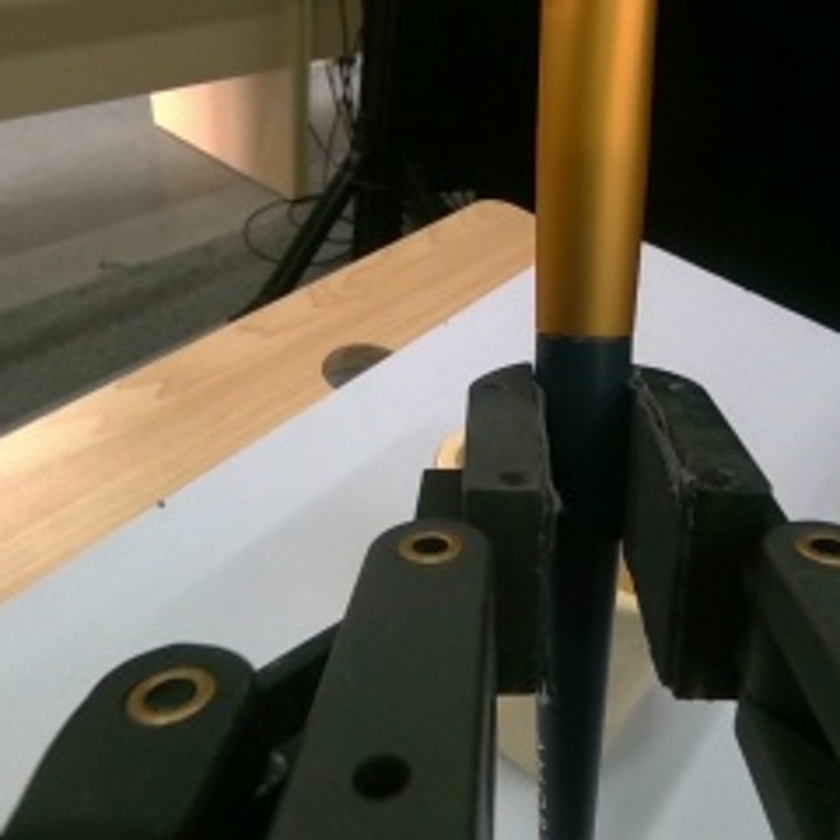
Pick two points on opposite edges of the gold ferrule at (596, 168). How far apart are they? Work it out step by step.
Actual size ≈ 1.3 cm
Edges: (537, 166), (645, 170)
Apparent size = √((645 - 537)² + (170 - 166)²) = 108 px
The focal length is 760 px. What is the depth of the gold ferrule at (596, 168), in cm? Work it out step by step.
Distance from the camera = focal length · actual size / apparent size = 760 · 1.3 / 108 = 9.1 cm
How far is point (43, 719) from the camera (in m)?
0.252
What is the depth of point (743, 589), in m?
0.079
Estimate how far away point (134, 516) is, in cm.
34.3
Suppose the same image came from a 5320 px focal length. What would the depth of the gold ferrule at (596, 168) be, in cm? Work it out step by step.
Distance from the camera = focal length · actual size / apparent size = 5320 · 1.3 / 108 = 64.0 cm
